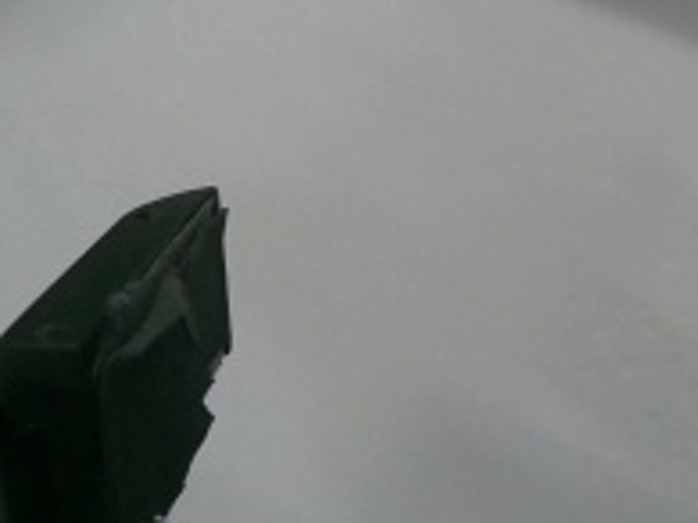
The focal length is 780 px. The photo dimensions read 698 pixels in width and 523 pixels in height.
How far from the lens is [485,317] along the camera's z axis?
18.2 cm

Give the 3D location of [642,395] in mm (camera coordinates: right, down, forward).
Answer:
(65, 30, 169)

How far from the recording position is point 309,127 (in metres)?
0.21

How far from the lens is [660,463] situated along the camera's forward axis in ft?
0.53

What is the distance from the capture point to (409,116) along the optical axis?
0.680 ft

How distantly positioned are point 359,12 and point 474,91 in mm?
44

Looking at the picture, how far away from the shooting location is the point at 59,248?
8.23 inches

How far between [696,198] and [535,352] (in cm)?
5.7

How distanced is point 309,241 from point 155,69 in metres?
0.07

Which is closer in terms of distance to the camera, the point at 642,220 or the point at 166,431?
the point at 166,431

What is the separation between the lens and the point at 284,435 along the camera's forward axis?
0.18 metres

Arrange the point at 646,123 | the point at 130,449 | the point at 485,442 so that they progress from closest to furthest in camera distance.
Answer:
the point at 130,449 < the point at 485,442 < the point at 646,123

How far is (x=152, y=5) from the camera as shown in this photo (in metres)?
0.24

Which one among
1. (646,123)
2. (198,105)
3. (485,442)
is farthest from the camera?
(198,105)

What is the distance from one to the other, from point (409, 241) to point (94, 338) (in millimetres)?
128

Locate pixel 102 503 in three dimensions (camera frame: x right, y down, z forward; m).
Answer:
(-0.021, 0.021, 0.072)

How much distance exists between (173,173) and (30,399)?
148mm

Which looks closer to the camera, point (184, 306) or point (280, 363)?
point (184, 306)

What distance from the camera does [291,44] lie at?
223mm

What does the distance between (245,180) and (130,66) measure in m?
0.06

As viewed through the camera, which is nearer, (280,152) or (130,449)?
(130,449)

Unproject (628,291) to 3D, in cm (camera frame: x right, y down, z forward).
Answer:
(6.6, 0.7, 17.8)

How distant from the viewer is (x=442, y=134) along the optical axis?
20.3cm
